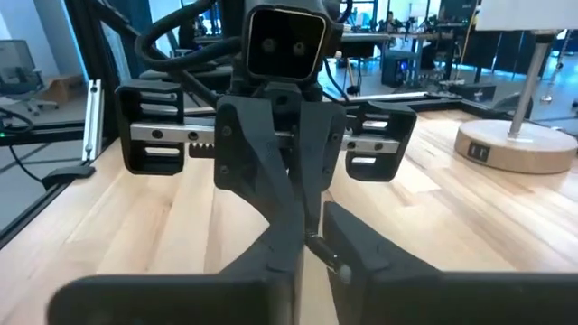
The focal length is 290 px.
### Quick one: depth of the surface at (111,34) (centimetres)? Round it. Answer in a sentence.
Looking through the camera, the surface at (111,34) is about 51 cm away.

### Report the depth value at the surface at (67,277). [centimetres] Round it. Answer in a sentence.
The camera sees the surface at (67,277) at a depth of 24 cm.

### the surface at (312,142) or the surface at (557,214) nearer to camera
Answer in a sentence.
When the surface at (312,142) and the surface at (557,214) are compared by distance to the camera, the closer is the surface at (312,142).

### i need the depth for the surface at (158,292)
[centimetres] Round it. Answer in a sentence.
In this image, the depth of the surface at (158,292) is roughly 3 cm.

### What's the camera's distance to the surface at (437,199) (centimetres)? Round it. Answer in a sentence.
The surface at (437,199) appears at a camera distance of 33 cm.

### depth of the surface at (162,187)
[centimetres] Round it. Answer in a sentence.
From where the picture was taken, the surface at (162,187) is about 37 cm away.

